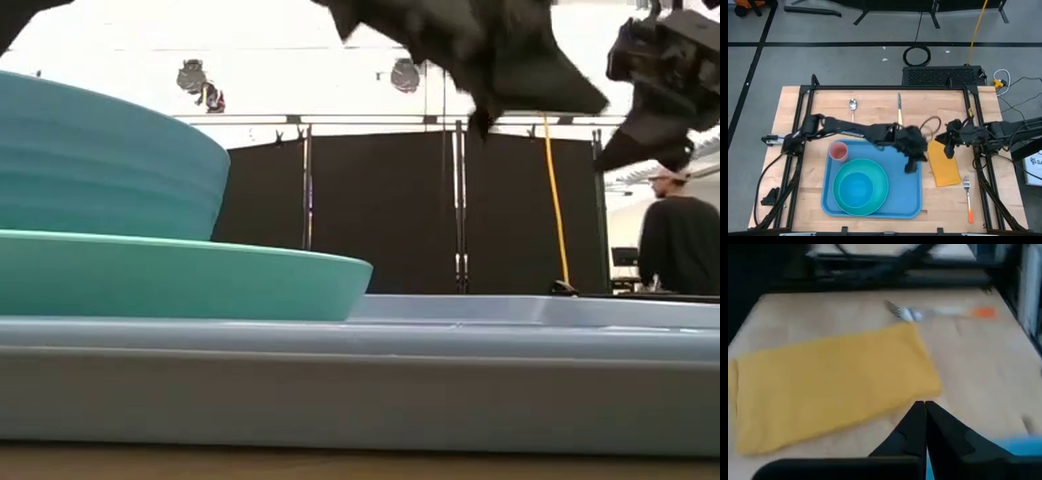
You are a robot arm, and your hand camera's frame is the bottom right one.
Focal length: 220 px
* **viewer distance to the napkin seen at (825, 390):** 24 cm
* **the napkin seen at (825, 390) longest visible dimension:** 22 cm
